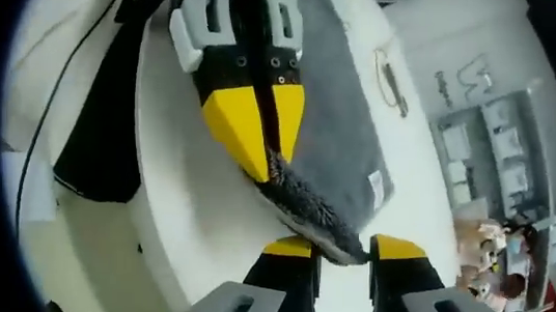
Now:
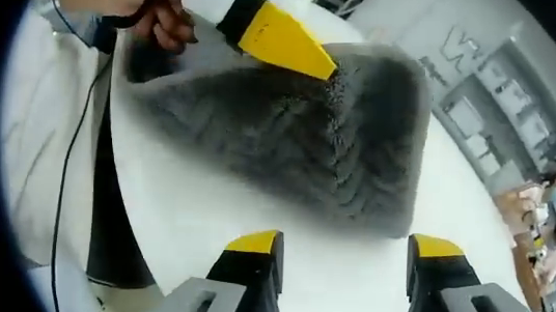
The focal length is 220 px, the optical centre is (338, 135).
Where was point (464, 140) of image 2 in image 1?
[447, 162]
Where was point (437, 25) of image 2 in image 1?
[464, 48]
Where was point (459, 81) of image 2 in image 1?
[463, 107]
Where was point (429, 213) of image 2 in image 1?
[400, 210]
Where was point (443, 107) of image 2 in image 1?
[439, 124]
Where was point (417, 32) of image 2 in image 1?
[443, 47]
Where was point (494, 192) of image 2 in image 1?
[457, 216]
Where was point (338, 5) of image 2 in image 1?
out of view
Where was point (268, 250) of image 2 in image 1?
moved
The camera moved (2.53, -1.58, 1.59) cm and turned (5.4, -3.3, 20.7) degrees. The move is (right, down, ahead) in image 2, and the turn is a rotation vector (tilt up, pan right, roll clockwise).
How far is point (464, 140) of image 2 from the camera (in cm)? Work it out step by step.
Same point in image 1: (447, 162)
Lens distortion: too large to triangulate
Depth by eye ≈ 204.7 cm
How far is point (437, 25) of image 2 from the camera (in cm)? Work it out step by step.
Same point in image 1: (464, 48)
Lens distortion: too large to triangulate
Depth by eye ≈ 210.2 cm
